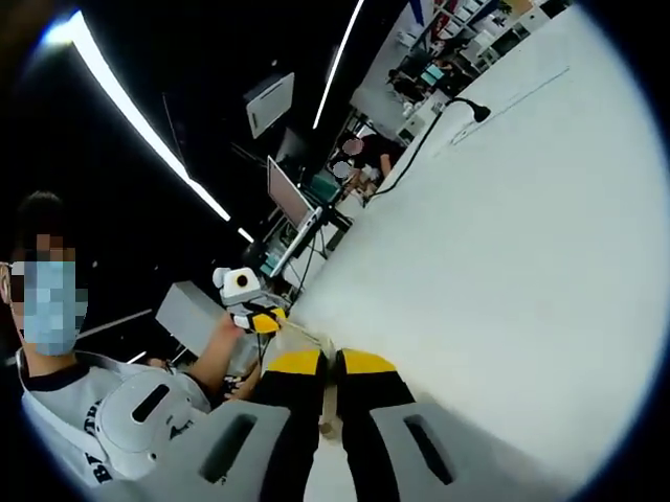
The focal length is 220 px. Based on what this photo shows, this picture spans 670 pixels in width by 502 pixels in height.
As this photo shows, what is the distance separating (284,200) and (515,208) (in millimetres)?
810

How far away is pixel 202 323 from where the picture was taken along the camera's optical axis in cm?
381.9

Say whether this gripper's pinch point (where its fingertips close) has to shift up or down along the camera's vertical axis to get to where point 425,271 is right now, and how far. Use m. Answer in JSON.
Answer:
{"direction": "up", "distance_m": 0.036}

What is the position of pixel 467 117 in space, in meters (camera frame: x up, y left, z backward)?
(0.299, -0.303, -0.360)

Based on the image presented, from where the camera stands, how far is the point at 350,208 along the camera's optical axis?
81.00 inches

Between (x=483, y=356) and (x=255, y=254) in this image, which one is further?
(x=255, y=254)

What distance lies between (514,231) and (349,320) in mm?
204

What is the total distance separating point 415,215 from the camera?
0.298m

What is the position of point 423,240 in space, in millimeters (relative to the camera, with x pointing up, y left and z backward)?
(12, -101, -230)

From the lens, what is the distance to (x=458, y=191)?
221 millimetres

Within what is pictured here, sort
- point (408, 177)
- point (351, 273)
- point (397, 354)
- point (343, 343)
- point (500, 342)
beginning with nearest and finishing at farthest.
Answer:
1. point (500, 342)
2. point (397, 354)
3. point (343, 343)
4. point (351, 273)
5. point (408, 177)

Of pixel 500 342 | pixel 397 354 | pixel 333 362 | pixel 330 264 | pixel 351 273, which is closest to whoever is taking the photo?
pixel 500 342

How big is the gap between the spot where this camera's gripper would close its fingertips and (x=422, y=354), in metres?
0.048

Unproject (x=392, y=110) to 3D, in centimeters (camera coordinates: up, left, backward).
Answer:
(322.7, -137.2, -420.5)

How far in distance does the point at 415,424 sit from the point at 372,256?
1.012 ft

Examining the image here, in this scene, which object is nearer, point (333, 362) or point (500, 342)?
point (500, 342)

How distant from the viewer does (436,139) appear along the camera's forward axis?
1.657ft

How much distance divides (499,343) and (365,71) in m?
5.772

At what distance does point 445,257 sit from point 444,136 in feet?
1.398

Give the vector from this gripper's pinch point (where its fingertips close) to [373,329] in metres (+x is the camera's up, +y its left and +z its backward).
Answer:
(-0.020, -0.027, -0.069)

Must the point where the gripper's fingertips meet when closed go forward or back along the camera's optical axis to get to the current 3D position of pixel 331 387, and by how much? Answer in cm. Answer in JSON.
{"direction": "back", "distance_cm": 2.1}

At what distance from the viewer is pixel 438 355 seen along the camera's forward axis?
0.362 feet

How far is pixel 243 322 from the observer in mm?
324

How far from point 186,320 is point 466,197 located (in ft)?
16.525

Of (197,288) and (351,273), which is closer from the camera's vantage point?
(351,273)

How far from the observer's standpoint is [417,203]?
12.80 inches

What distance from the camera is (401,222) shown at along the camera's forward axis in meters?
0.335
